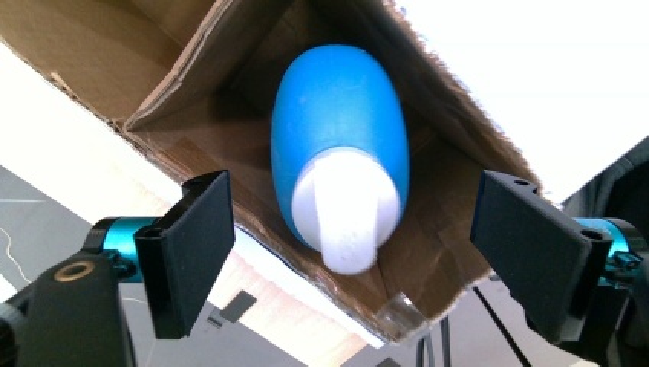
viewer distance to the surface at x=208, y=156 ... 153 millimetres.
the surface at x=384, y=300 → the surface at x=534, y=25 length ... 243 millimetres.
distance from camera to the surface at x=26, y=106 ... 296 millimetres.
sensor-to-surface at x=94, y=285 distance ... 57 millimetres.
